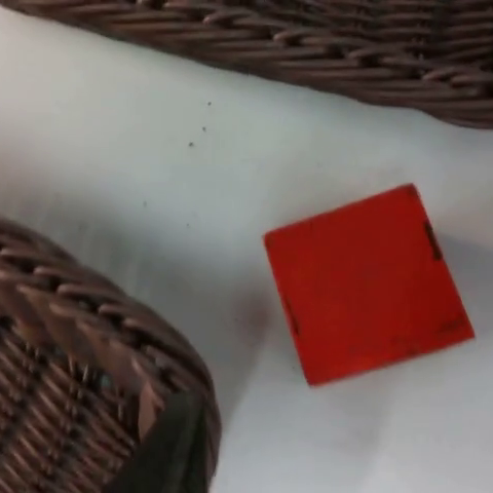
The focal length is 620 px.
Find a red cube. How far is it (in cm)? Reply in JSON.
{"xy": [370, 297], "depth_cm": 18.5}
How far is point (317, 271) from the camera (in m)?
0.190
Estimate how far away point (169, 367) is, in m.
0.173
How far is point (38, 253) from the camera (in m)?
0.192
